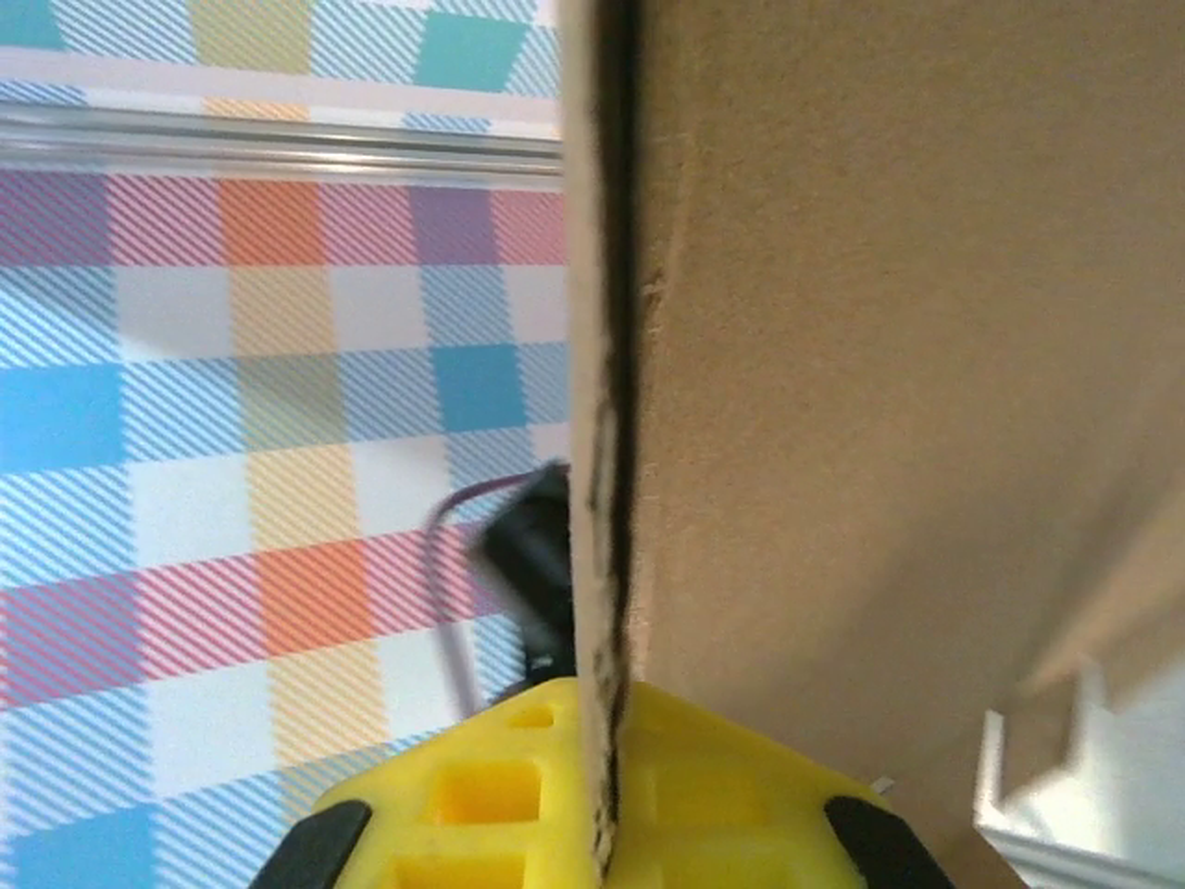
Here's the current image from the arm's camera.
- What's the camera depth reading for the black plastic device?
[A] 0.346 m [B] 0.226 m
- A
